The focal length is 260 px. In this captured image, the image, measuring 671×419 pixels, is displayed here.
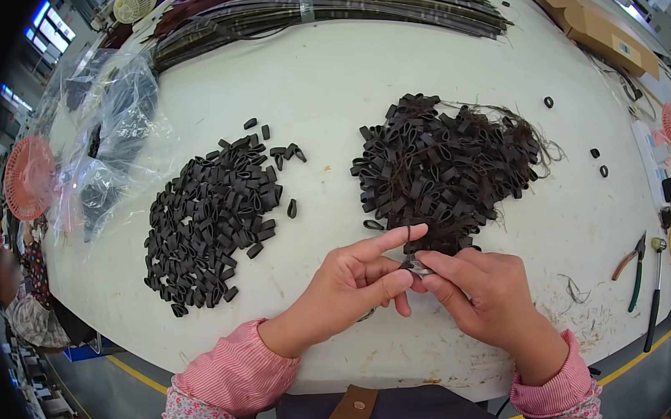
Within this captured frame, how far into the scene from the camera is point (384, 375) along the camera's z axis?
247 millimetres

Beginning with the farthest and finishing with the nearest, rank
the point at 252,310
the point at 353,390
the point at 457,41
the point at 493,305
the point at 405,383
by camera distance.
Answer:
the point at 457,41, the point at 252,310, the point at 405,383, the point at 353,390, the point at 493,305

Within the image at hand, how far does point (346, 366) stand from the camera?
25.7 centimetres

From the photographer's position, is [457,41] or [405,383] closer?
[405,383]

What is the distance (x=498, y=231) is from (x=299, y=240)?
246mm

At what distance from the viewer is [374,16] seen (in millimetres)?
390

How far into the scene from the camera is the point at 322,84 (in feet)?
1.207

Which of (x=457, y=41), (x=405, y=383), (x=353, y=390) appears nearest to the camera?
(x=353, y=390)

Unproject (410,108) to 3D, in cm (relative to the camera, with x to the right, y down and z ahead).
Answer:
(9.5, -13.6, 31.1)

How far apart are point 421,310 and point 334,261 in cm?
12.6

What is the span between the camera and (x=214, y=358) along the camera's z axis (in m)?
0.211

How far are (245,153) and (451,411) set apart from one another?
0.407 metres

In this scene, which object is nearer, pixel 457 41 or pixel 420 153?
pixel 420 153

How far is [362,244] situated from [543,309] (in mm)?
263

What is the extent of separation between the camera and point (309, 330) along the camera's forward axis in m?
0.199

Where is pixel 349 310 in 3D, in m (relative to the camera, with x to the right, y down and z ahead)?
(0.010, 0.083, 0.198)

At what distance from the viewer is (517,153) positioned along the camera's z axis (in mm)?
259

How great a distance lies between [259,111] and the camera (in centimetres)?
37.1

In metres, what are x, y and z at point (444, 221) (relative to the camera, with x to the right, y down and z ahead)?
(0.115, 0.012, 0.253)

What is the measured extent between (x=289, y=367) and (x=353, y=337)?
3.27 inches

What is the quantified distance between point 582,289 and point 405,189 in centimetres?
31.0

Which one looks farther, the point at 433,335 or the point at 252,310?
the point at 252,310

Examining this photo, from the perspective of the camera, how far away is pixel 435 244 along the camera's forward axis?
0.255 metres
